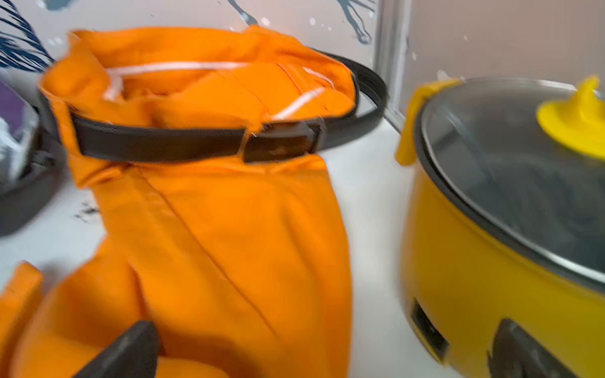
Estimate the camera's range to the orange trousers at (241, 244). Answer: I'd say 232 millimetres.
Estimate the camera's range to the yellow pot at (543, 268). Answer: I'd say 125 millimetres.
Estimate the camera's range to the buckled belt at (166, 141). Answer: I'd say 284 millimetres.
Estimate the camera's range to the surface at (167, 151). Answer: I'd say 290 millimetres.
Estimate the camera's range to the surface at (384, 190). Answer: I'd say 334 millimetres.
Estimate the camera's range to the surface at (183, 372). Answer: I'd say 157 millimetres.
